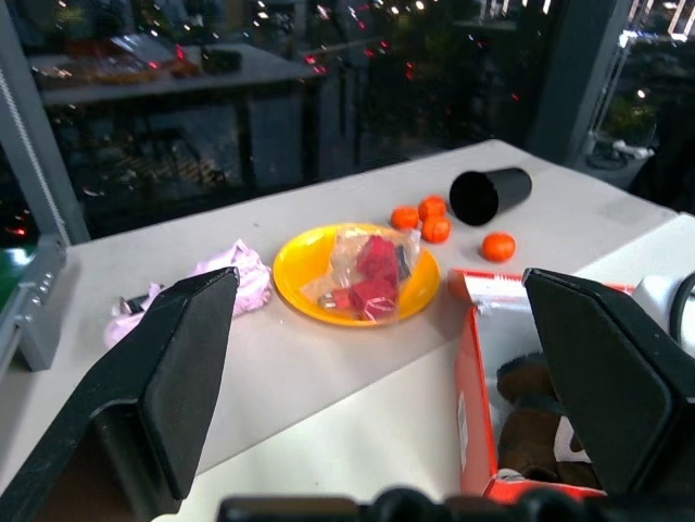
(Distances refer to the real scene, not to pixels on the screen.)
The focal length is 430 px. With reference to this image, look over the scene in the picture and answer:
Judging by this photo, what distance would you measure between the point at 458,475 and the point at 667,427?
0.29 m

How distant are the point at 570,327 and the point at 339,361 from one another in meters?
0.34

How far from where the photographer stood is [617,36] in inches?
47.95

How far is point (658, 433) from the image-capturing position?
61 mm

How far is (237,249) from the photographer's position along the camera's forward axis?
0.46 meters

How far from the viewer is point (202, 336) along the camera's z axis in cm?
8.0

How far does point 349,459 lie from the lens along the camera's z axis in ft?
1.08

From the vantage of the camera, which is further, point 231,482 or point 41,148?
point 41,148

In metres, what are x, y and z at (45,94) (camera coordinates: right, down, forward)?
(-0.529, -0.294, 0.748)

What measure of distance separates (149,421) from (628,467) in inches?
2.92

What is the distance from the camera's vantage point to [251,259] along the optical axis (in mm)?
450

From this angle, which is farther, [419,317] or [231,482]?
[419,317]

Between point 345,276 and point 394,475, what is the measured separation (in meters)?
0.22

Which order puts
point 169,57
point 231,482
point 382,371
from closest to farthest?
point 231,482 → point 382,371 → point 169,57

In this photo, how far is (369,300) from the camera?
0.43 m

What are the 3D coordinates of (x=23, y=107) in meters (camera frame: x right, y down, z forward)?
(-0.480, -0.230, 0.633)

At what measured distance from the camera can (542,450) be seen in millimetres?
279

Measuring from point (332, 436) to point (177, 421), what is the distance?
11.84 inches

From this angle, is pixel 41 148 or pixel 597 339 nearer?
pixel 597 339

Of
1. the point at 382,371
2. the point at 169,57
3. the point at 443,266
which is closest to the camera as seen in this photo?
the point at 382,371

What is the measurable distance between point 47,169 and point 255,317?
484mm

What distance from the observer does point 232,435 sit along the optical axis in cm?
34.3

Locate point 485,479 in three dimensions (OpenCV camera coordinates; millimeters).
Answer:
(83, 129, 251)
